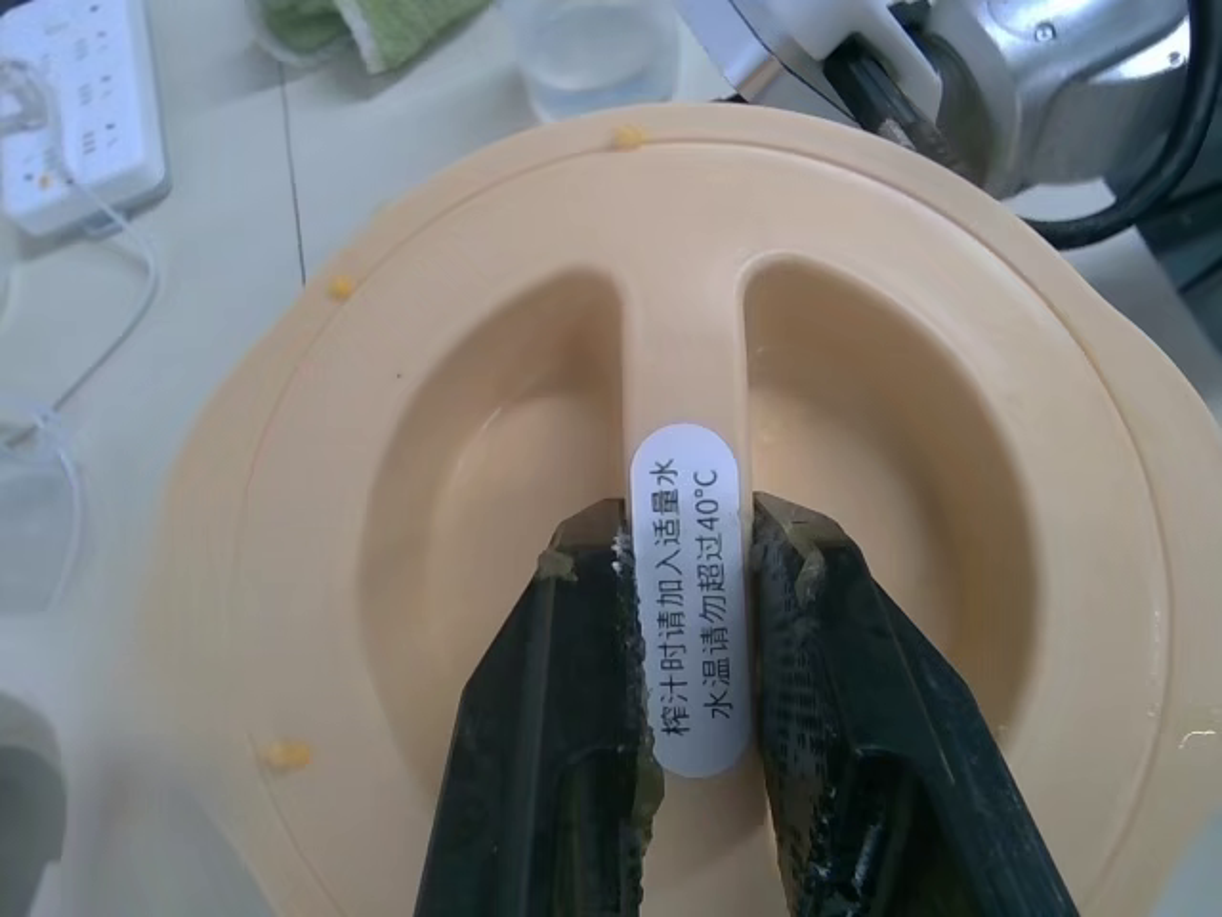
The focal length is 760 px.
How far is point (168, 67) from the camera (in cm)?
46.0
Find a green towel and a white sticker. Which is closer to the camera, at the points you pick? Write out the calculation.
Green towel: pixel (392, 29), depth ≈ 41.5 cm
White sticker: pixel (684, 472), depth ≈ 9.3 cm
Compare the depths: 9.3 < 41.5
Closer: white sticker
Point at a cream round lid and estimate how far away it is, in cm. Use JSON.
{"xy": [770, 277], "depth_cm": 10.9}
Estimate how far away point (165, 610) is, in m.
0.10
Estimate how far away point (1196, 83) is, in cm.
18.2
